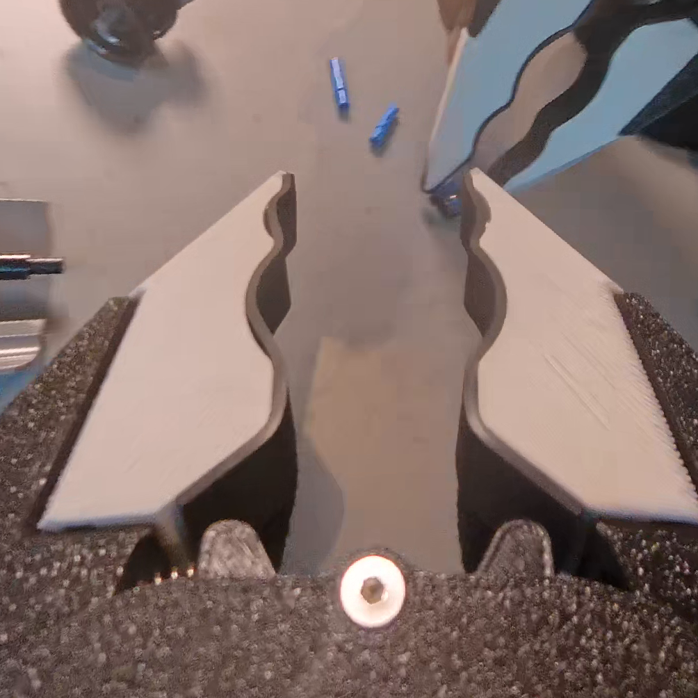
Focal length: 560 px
Could you check which is nearer to the camera, the surface at (164,44) or the surface at (570,267)? The surface at (570,267).
Compute the depth of the surface at (372,368) in camera coordinates. Round it. Approx. 20 centimeters.
From the viewpoint of this shot, is the surface at (178,165) under 41 centimeters away? Yes.
